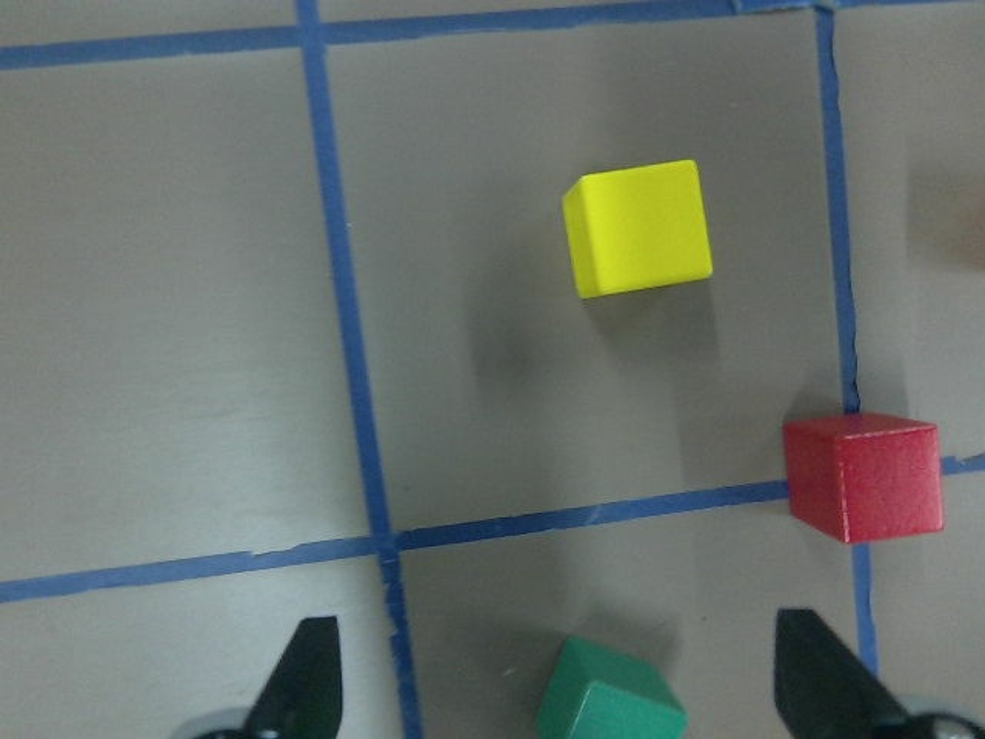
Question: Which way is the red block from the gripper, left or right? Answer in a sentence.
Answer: Relative to my fingers, the red block is on my right.

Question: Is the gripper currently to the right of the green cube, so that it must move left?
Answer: nope

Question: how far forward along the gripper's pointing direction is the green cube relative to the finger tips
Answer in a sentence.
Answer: The forward offset of the green cube from the gripper's fingertips along the gripper's axis is 13.8 centimeters.

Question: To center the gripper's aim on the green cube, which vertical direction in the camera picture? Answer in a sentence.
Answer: In the wrist camera frame, the gripper points at the green cube by going down.

